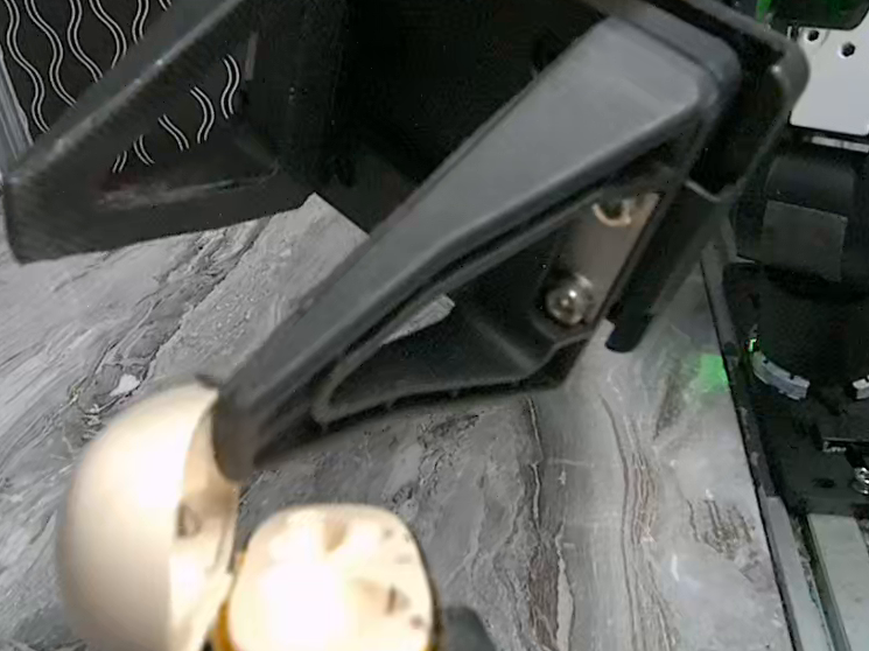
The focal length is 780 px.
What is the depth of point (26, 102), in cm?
92.2
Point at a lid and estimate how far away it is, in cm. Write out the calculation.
Location: (148, 520)
Edges: (61, 522), (234, 538)
Apparent span = √((234 - 61)² + (538 - 522)²) = 174 px
True span ≈ 1.8 cm
Distance from the camera = focal length × true span / apparent span = 780 × 1.8 / 174 = 8.1 cm
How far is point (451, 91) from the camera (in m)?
0.15
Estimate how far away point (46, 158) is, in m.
0.11
